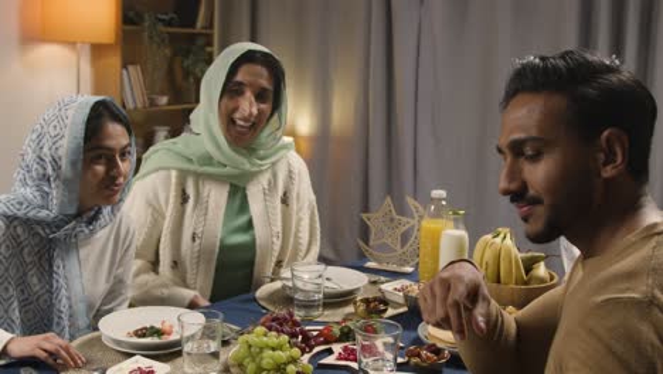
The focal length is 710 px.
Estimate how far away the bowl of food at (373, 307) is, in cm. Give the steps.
Endpoints: (353, 308), (388, 306)
True span ≈ 8.9 cm
Span in pixels = √((388 - 353)² + (308 - 306)²) = 35 px
Distance = focal length · true span / span in pixels = 710 · 8.9 / 35 = 180.5 cm
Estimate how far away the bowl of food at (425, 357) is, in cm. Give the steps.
Endpoints: (405, 356), (450, 356)
True span ≈ 9.7 cm
Span in pixels = 450 - 405 = 45 px
Distance = focal length · true span / span in pixels = 710 · 9.7 / 45 = 153.0 cm
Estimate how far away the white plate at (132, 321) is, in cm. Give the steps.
Endpoints: (99, 330), (179, 330)
True span ≈ 19.4 cm
Span in pixels = 179 - 99 = 80 px
Distance = focal length · true span / span in pixels = 710 · 19.4 / 80 = 172.2 cm
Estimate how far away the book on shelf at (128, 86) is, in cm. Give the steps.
Endpoints: (122, 68), (131, 109)
True span ≈ 24.3 cm
Span in pixels = √((131 - 122)² + (109 - 68)²) = 42 px
Distance = focal length · true span / span in pixels = 710 · 24.3 / 42 = 410.8 cm
